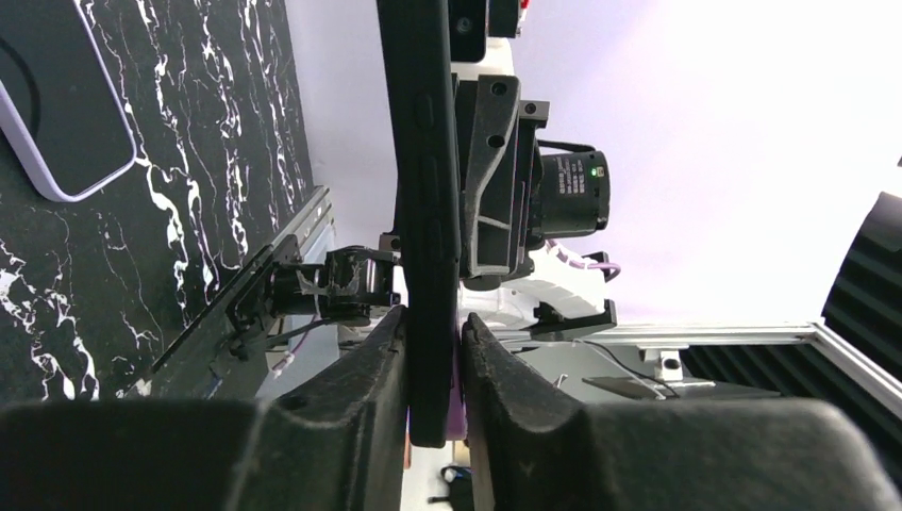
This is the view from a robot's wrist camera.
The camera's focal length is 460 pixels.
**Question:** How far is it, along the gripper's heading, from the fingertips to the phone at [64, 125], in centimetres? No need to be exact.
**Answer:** Approximately 14 centimetres.

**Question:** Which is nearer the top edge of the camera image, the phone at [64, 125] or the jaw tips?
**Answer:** The phone at [64, 125].

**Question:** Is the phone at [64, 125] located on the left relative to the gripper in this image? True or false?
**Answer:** true

